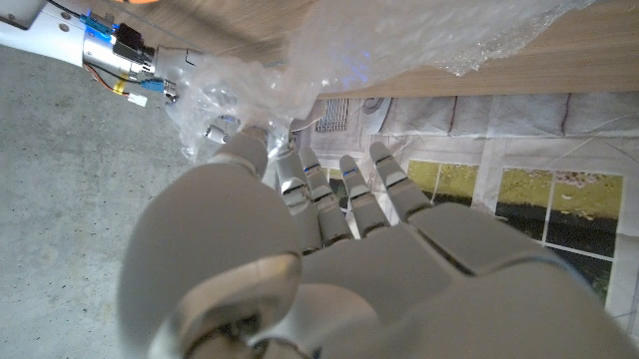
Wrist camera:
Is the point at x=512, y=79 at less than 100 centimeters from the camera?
yes

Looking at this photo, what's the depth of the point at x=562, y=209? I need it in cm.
Approximately 38.7 centimeters.

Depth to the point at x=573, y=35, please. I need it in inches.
The point at x=573, y=35 sits about 10.9 inches away.

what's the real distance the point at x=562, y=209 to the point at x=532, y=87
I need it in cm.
Best guess: 21.2 centimeters.

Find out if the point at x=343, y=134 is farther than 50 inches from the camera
no

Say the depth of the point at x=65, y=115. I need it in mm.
Roughly 556 millimeters from the viewpoint.

